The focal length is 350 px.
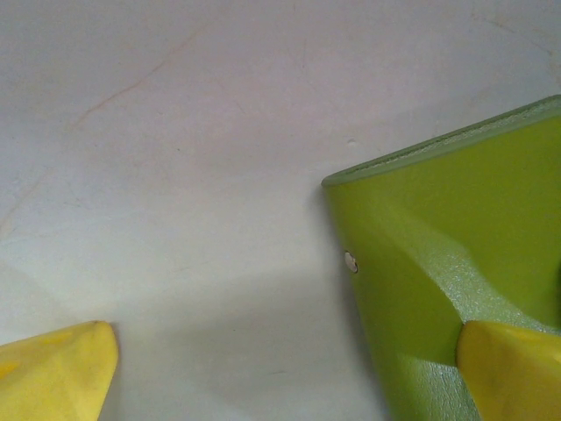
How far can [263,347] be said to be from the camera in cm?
10.1

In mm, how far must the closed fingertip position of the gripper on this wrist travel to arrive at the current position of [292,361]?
14

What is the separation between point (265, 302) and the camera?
99 mm

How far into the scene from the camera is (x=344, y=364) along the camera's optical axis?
0.10 m

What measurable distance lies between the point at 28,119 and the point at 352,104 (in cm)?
8.5

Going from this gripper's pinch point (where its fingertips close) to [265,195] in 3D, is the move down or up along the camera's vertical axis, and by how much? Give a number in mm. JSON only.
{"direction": "up", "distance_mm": 39}

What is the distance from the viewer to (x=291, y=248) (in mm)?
98

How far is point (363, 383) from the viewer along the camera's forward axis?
0.345 ft

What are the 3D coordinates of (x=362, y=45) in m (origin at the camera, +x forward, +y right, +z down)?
(0.092, 0.022, -0.044)

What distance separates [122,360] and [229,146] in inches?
2.68

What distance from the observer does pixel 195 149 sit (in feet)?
0.30

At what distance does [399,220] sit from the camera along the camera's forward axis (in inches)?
3.27

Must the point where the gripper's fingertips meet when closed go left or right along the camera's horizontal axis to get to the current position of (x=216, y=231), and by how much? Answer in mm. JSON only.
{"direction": "left", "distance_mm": 19}

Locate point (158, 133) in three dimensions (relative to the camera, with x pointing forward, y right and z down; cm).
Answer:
(9.1, -3.2, -2.0)

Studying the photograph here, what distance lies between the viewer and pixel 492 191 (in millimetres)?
86

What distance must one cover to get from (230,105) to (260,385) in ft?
0.27

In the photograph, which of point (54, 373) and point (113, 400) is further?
point (113, 400)

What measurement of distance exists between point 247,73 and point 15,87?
5.9 centimetres

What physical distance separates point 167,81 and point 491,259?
96 mm

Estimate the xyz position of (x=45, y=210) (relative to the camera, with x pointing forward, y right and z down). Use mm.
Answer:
(91, -63, 0)

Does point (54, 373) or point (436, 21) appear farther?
point (436, 21)

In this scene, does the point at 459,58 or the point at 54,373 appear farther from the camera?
the point at 459,58

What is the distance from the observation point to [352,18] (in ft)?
0.30

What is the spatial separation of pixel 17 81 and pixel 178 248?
58 millimetres

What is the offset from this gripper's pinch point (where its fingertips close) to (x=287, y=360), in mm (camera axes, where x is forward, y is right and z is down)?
(9, 0, 10)
